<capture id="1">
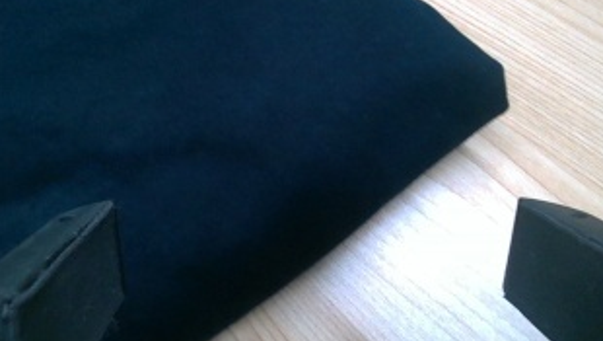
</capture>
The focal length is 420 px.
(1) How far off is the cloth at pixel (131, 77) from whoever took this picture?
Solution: 159 mm
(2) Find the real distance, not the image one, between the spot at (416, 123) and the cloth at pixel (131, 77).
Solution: 107 mm
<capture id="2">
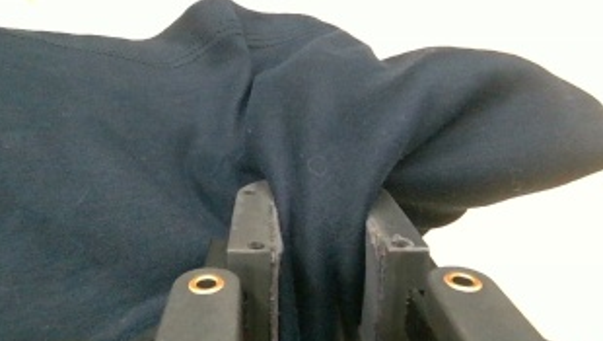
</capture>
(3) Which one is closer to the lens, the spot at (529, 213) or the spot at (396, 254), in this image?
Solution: the spot at (396, 254)
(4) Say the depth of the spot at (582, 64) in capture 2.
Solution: 311 mm
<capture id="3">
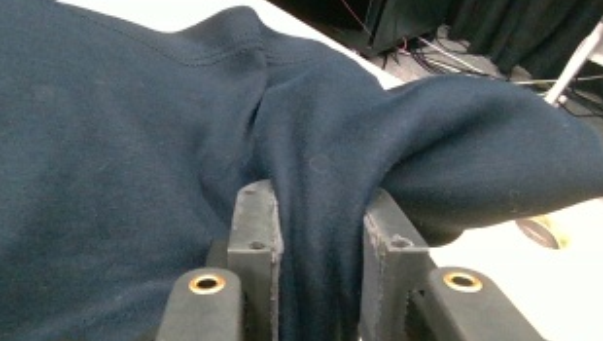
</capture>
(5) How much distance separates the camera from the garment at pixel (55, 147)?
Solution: 89 mm
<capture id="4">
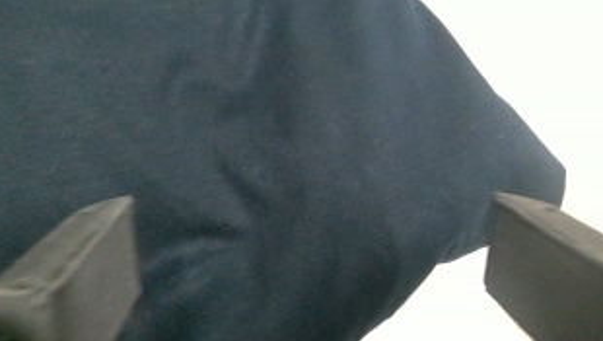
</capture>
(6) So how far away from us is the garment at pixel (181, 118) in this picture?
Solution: 121 mm
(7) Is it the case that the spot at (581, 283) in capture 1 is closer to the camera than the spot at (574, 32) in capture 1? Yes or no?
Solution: yes
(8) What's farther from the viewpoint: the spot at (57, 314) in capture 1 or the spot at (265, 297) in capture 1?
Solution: the spot at (265, 297) in capture 1
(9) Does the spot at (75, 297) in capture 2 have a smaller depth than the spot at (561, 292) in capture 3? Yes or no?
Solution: yes
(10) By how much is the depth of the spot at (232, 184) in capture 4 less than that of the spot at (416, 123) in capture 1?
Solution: 33 mm
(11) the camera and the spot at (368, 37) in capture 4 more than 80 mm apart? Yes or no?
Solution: yes
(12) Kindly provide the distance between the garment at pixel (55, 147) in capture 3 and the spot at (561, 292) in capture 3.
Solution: 374 mm
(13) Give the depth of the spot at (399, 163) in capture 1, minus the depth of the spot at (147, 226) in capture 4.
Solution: 41 mm
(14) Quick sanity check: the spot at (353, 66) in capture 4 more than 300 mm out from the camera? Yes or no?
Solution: no
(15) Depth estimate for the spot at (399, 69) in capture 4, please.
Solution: 147 mm
